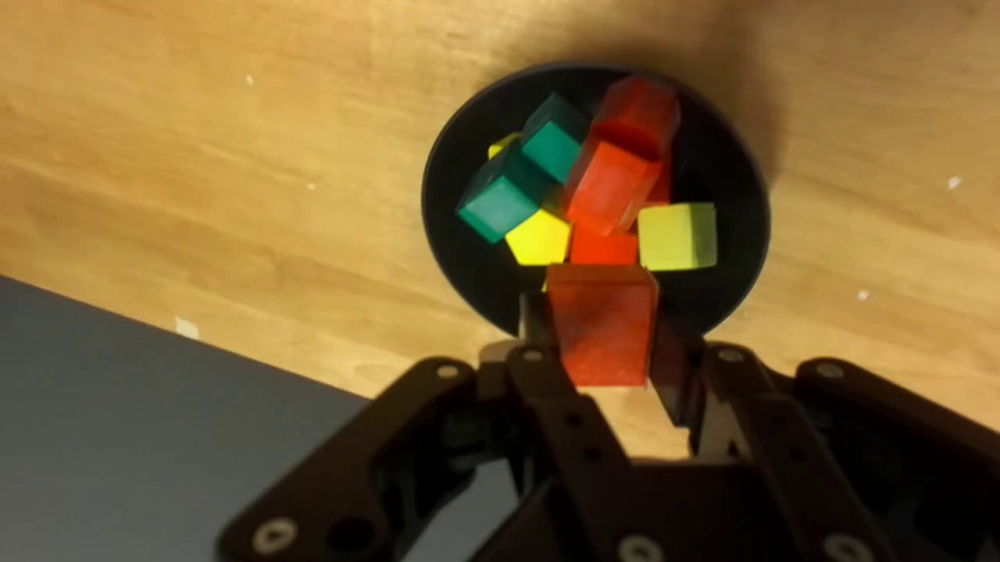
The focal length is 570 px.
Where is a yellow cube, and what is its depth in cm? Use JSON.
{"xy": [675, 225], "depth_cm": 29.4}
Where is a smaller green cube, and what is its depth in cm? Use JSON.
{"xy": [557, 126], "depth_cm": 28.3}
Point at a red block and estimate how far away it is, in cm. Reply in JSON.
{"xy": [602, 295], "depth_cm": 15.3}
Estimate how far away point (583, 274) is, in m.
0.160
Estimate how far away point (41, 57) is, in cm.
39.3
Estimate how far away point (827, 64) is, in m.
0.269
